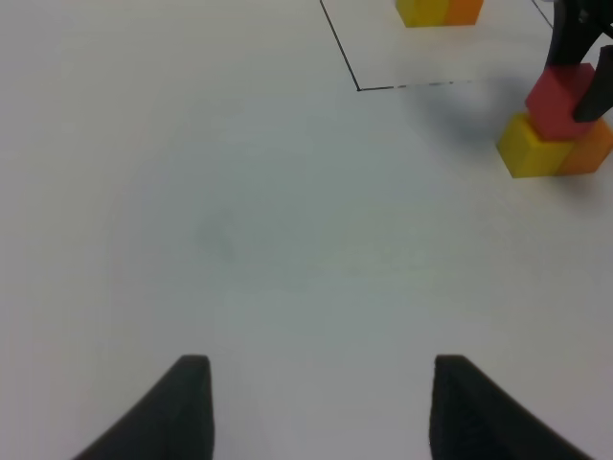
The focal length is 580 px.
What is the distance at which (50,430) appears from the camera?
34.2cm

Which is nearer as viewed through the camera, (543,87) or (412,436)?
(412,436)

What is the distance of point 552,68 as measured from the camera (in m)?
0.437

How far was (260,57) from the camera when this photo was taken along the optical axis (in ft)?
1.837

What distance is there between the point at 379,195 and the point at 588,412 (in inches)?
8.20

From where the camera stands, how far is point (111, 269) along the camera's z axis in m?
0.411

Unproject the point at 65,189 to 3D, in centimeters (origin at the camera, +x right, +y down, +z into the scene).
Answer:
(-18.5, -2.9, 45.3)

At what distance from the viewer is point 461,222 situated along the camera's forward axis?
45.3cm

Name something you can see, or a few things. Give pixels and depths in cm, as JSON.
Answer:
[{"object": "red cube", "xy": [557, 96], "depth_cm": 43.3}]

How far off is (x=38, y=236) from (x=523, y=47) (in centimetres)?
48.0

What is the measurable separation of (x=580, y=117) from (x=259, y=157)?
9.62 inches

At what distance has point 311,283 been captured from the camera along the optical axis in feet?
1.354

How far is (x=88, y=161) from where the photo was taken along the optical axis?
0.471 meters

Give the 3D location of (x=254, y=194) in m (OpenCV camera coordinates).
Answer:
(-0.040, -0.026, 0.460)

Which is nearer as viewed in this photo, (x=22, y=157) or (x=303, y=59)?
(x=22, y=157)

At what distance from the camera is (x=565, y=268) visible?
1.416 feet

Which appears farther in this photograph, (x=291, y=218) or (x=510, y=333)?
(x=291, y=218)

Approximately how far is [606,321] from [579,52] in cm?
19.4
